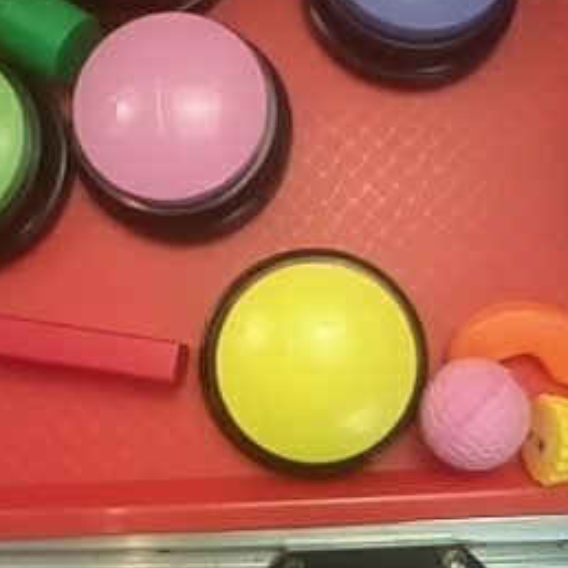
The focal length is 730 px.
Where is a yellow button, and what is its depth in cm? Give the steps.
Location: (313, 355)
Edges: (203, 363), (423, 363)
Span in pixels = 423 - 203 = 220 px
Real span ~ 7.7 cm
Depth = focal length * real span / span in pixels = 730 * 7.7 / 220 = 25.6 cm
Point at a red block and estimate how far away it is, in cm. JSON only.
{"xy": [62, 346], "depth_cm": 26.3}
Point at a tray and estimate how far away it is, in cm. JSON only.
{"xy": [522, 232], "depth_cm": 28.5}
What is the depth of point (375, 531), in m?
0.27
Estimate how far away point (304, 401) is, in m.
0.25
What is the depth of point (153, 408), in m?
0.28
